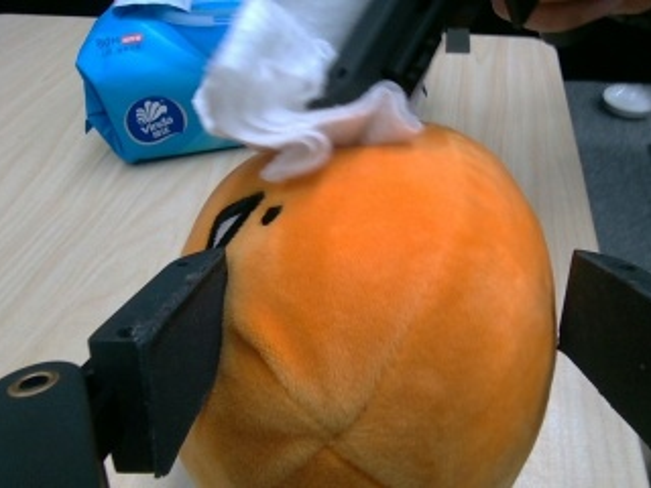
> Which is further into the scene, pixel column 263, row 419 or pixel column 100, row 84? Tell me briefly.
It's pixel column 100, row 84.
> Find the distance between pixel column 420, row 369 and the camera. (Unit: millimetres) Tell me briefly.
About 73 mm from the camera.
> Which of pixel column 125, row 444 and pixel column 200, row 29 is at the greater distance from the camera? Tell me briefly.
Pixel column 200, row 29 sits farther back.
> Estimate the real-world distance between pixel column 100, row 84 and pixel column 125, row 444. (Unit: millimetres) Tell me briefly.
Best guess: 248 mm.
> Checking: how far is pixel column 27, row 163 from my camera right now in millimetres? Tell me briefly.
312 mm, roughly.
